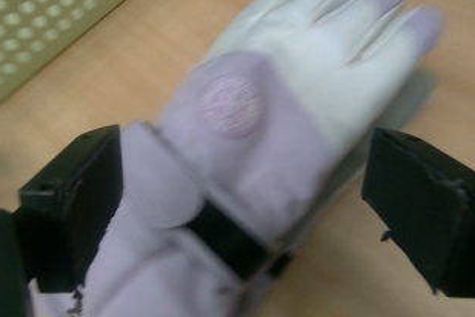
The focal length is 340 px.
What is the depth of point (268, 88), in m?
0.156
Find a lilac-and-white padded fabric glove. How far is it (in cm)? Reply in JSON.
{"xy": [302, 74], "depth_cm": 15.8}
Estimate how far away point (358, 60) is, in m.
0.156
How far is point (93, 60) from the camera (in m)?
0.295
